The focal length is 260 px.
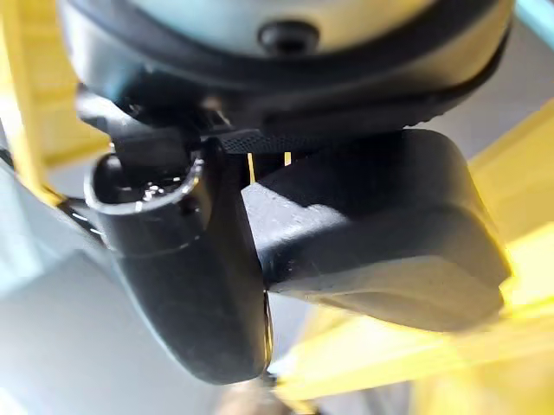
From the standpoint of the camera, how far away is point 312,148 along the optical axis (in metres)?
0.075

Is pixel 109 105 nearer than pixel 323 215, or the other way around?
pixel 109 105

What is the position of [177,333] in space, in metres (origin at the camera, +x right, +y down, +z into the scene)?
(-0.026, 0.032, 0.070)

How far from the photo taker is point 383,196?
7.6cm

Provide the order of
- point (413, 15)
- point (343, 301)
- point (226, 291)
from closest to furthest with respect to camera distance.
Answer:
point (413, 15) < point (226, 291) < point (343, 301)

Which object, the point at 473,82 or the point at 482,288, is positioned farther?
the point at 482,288

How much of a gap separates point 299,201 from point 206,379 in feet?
0.207

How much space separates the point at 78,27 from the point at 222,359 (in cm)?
8.4

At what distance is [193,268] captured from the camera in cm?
6.2

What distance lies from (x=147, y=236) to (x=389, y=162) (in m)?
0.068

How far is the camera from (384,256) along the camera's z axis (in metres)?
0.076

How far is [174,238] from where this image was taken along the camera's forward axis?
5.8 cm

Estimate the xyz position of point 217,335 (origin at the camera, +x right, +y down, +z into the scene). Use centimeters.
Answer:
(-1.6, 3.3, 7.2)

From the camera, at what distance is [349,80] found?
0.170ft

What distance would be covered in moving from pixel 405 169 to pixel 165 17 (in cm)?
6.8

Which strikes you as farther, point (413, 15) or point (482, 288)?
point (482, 288)

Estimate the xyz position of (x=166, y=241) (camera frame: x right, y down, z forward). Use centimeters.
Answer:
(-2.4, 0.6, 5.8)

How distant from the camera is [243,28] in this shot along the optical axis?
45 millimetres

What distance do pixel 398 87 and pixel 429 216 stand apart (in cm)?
3.8

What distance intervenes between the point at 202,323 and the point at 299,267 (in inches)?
1.25

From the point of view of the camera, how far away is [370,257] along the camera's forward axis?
7.7 centimetres

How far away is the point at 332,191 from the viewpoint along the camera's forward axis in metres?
0.082

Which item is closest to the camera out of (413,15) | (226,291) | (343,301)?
(413,15)
